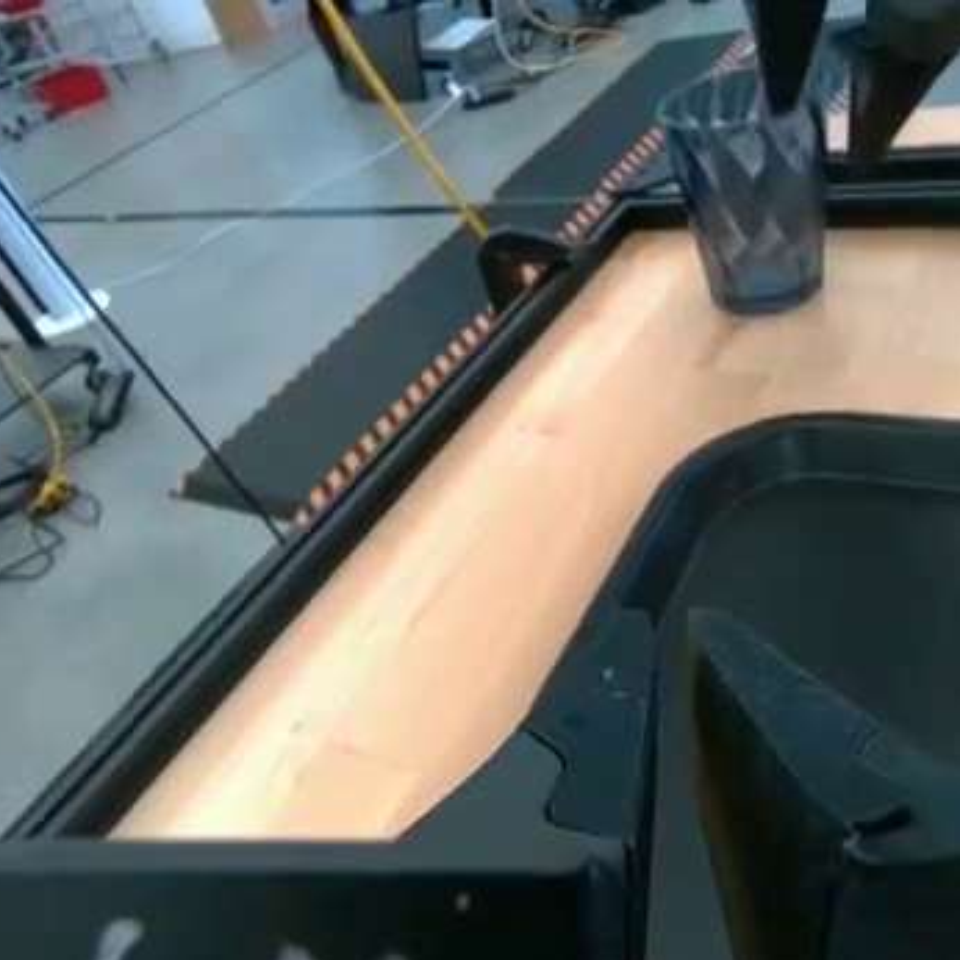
### Edge to edge, how wide is the dark cup in inches?
3.0 inches

### The dark cup — how long is it in inches?
5.1 inches

### How far does the dark cup lie from the point of view of this shot in inches?
17.9 inches

